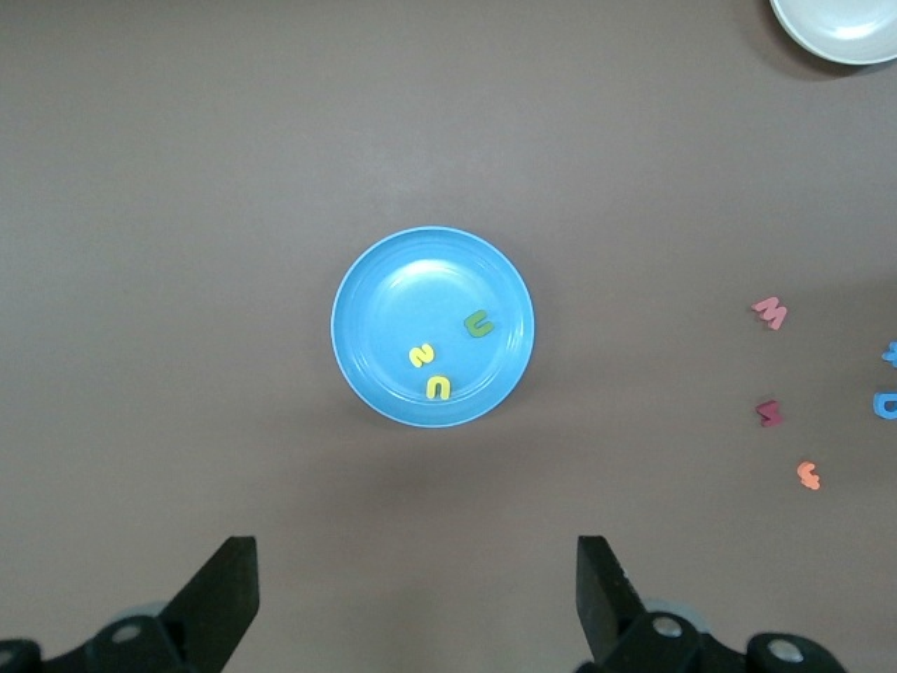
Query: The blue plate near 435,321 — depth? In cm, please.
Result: 54.9 cm.
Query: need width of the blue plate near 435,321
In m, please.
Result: 0.197 m.
